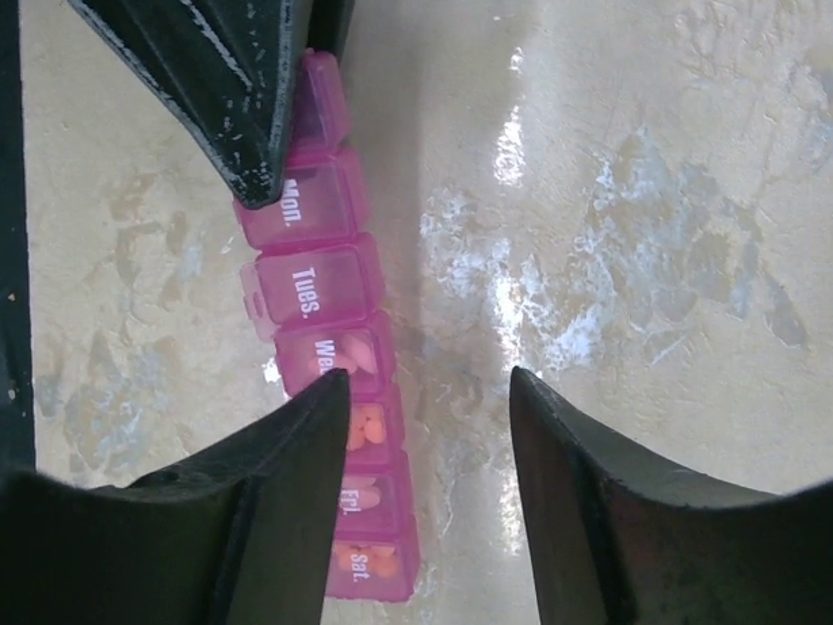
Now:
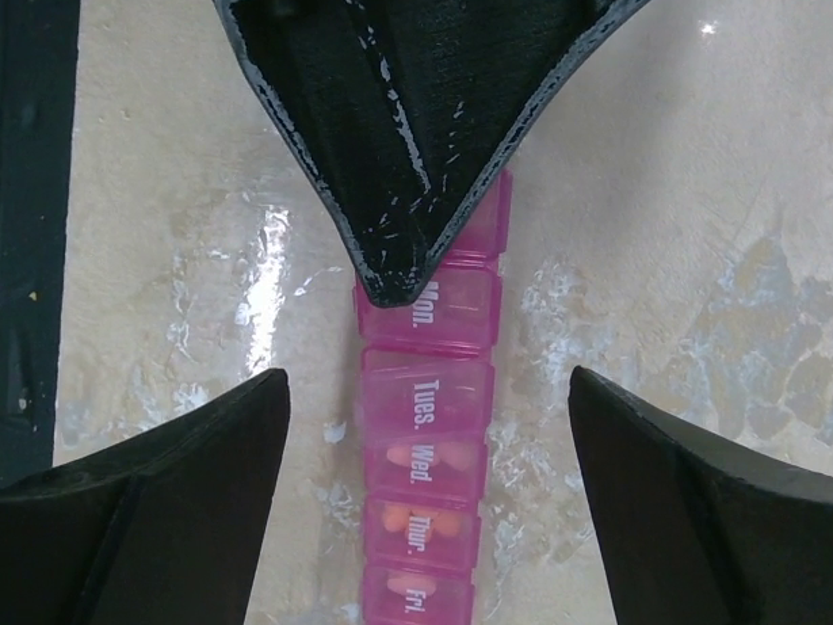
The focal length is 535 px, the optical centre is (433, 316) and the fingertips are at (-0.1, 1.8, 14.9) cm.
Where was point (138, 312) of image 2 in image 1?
[93, 289]
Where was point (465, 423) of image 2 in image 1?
[351, 311]
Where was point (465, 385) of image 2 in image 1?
[339, 271]
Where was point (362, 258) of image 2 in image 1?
[221, 162]
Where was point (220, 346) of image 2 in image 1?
[164, 308]
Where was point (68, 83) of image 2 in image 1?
[17, 109]
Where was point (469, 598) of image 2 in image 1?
[403, 498]
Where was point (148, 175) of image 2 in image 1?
[89, 172]
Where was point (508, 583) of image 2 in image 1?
[456, 496]
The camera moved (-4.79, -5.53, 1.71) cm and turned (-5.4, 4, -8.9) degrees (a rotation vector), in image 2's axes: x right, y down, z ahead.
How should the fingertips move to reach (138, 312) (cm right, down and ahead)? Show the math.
In image 1: (93, 289)
Lens distortion: small
Without the rotation = (93, 289) rotated by (5.4, -4, 8.9) degrees = (46, 177)
Parallax in y = 177 - 312 = -135 px
Pixels from centre = 177 - 316 = -139 px
Depth = (focal length × move down - pixels from centre × move ahead) / parallax = (535 × (-5.53) - (-139) × 1.71) / (-135) = (-2958.55 - (-237.69)) / (-135) = -2720.86 / (-135) = 20.2 cm
Right of the camera = (x - centre x) × depth / focal length = (138 - 433) × 20.2 / 535 = -11.1 cm
Down from the camera = (y - centre y) × depth / focal length = (312 - 316) × 20.2 / 535 = -0.2 cm
From the fingertips = (right, down, depth) - fingertips = (-11.1, -0.2, 20.2) - (-0.1, 1.8, 14.9) = (-11.0, -2.0, 5.3) cm
Between the fingers? no
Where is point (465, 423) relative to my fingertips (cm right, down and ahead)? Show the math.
In image 1: (351, 311)
Lens distortion: small
Without the rotation = (351, 311) rotated by (5.4, -4, 8.9) degrees = (318, 244)
Parallax in y = 244 - 423 = -179 px
Pixels from centre = 244 - 316 = -72 px
Depth = (focal length × move down - pixels from centre × move ahead) / parallax = (535 × (-5.53) - (-72) × 1.71) / (-179) = (-2958.55 - (-123.12)) / (-179) = -2835.43 / (-179) = 15.8 cm
Right of the camera = (x - centre x) × depth / focal length = (465 - 433) × 15.8 / 535 = 0.9 cm
Down from the camera = (y - centre y) × depth / focal length = (423 - 316) × 15.8 / 535 = 3.2 cm
From the fingertips = (right, down, depth) - fingertips = (0.9, 3.2, 15.8) - (-0.1, 1.8, 14.9) = (1.0, 1.4, 0.9) cm
Between the fingers? maybe
